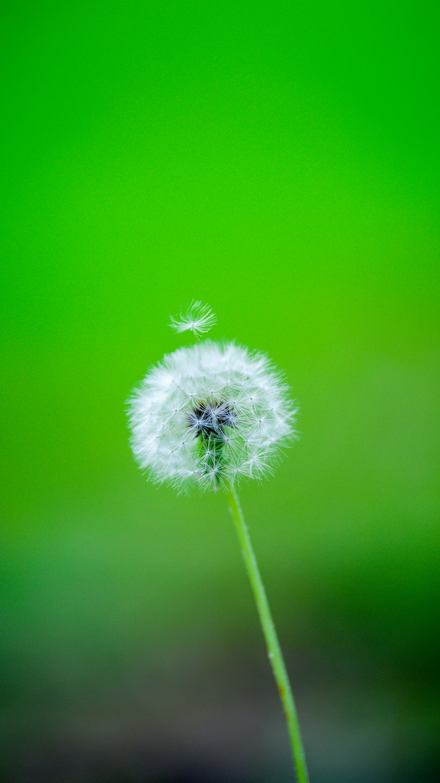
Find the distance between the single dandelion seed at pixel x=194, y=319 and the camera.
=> 158 mm.
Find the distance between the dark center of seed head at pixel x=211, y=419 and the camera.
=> 130 mm.
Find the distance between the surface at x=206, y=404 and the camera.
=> 131 mm.
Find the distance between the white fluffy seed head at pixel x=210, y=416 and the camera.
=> 130 mm.
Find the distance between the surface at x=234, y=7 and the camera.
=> 223 mm.
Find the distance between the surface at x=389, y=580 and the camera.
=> 223 mm.
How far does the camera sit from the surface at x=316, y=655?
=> 222 mm.
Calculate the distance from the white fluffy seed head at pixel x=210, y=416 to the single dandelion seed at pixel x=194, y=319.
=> 38 mm.
